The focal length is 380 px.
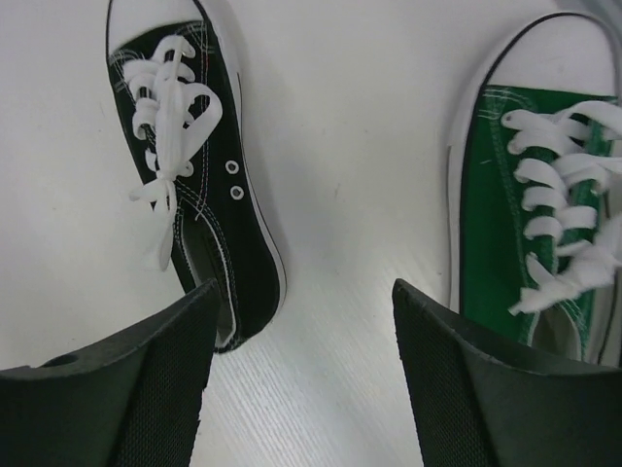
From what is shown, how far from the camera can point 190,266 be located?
0.696ft

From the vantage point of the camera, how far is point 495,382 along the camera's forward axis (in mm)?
65

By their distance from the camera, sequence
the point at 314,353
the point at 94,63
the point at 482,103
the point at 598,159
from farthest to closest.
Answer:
the point at 94,63 > the point at 314,353 > the point at 482,103 > the point at 598,159

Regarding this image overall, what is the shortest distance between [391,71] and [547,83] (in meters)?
0.098

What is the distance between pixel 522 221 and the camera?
0.206m

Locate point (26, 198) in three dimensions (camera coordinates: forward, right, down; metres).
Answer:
(0.288, -0.217, -0.027)

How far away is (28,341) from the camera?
0.929 feet

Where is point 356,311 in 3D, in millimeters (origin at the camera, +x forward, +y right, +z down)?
(262, 32, 53)

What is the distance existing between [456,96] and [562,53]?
64 millimetres

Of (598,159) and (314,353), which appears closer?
(598,159)

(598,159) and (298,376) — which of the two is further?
(298,376)

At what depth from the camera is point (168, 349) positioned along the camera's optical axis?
93mm

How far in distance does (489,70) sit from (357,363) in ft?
0.680

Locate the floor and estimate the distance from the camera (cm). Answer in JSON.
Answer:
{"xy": [303, 287], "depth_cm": 26.6}

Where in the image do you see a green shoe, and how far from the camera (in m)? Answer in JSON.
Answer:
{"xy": [525, 224], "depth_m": 0.203}

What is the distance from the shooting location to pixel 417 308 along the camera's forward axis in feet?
0.363

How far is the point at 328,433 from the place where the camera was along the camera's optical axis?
0.260 meters

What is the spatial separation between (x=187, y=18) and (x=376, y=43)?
12.9 centimetres

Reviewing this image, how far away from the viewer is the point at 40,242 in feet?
0.938
